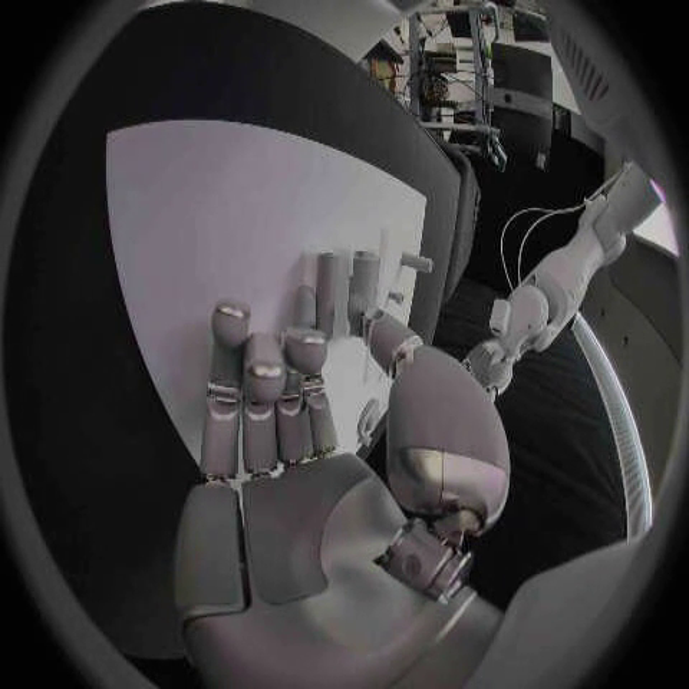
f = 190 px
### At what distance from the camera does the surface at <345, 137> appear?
Estimated at 0.124 m.

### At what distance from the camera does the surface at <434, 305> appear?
Estimated at 0.585 m.

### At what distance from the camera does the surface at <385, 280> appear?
Estimated at 0.235 m.

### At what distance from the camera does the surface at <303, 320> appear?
Estimated at 0.141 m.

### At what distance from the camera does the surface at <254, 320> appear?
Estimated at 0.120 m.

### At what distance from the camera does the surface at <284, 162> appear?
Estimated at 0.097 m.

